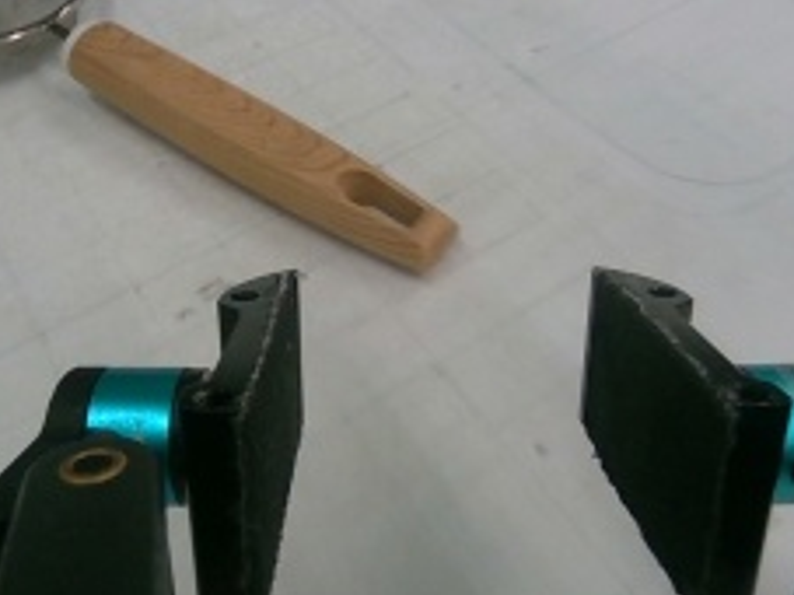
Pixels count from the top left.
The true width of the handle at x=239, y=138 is 20 mm.
